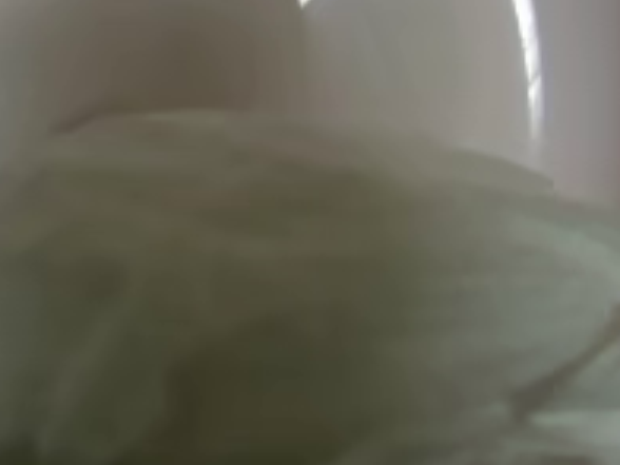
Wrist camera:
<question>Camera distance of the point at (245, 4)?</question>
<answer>Its depth is about 10.6 centimetres.</answer>
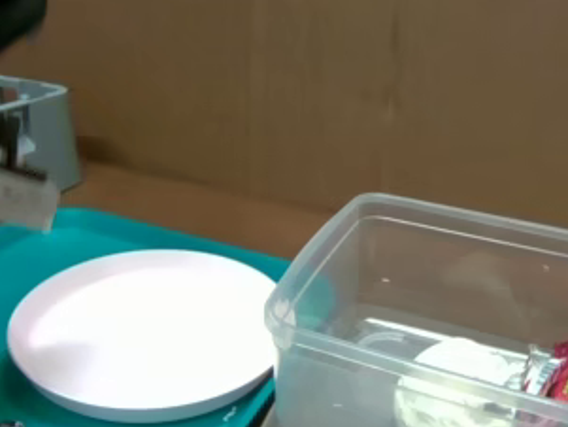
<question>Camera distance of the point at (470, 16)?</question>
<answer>Its depth is about 53.9 centimetres.</answer>
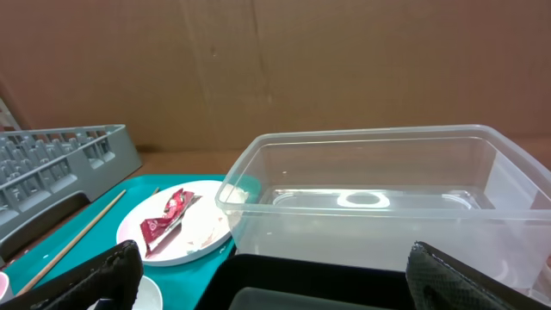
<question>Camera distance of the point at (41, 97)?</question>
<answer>Its depth is about 76.7 centimetres.</answer>
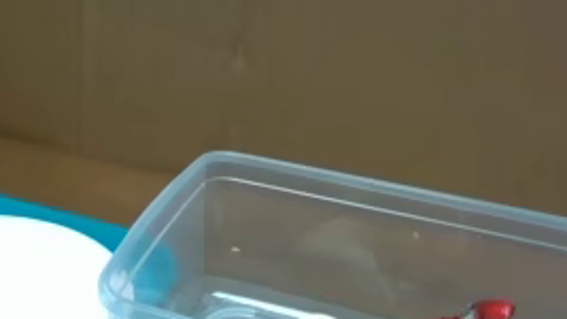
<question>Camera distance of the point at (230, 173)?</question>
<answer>Its depth is about 41.4 centimetres.</answer>
